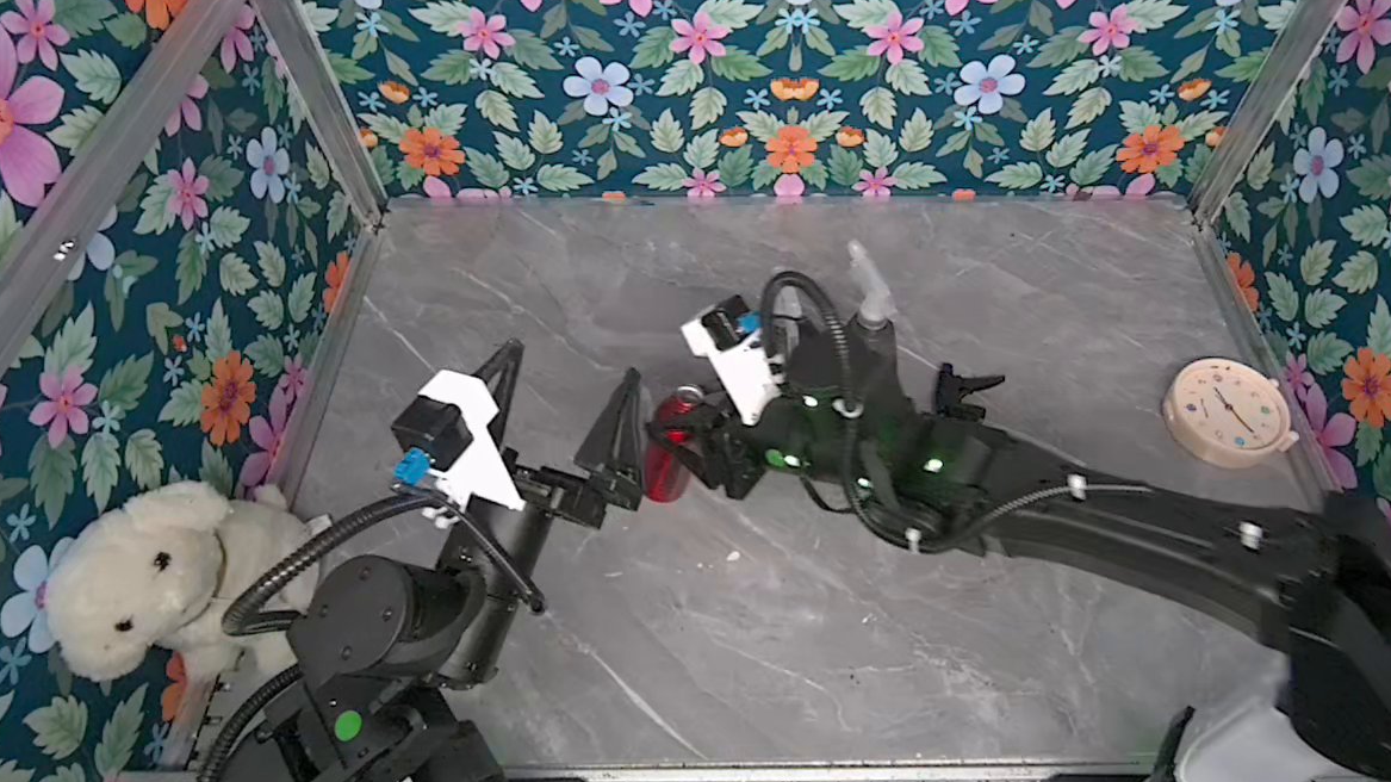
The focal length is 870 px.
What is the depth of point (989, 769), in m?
0.791
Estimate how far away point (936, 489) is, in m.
0.584
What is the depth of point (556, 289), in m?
1.138
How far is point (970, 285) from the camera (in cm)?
114.6
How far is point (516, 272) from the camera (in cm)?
116.0
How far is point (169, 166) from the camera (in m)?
0.874
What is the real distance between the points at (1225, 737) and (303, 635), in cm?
57.7
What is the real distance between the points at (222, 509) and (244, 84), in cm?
48.5
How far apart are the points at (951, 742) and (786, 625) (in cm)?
18.2
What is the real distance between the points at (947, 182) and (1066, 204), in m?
0.173
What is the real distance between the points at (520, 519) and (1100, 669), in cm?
61.4
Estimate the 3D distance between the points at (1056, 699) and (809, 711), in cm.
23.4
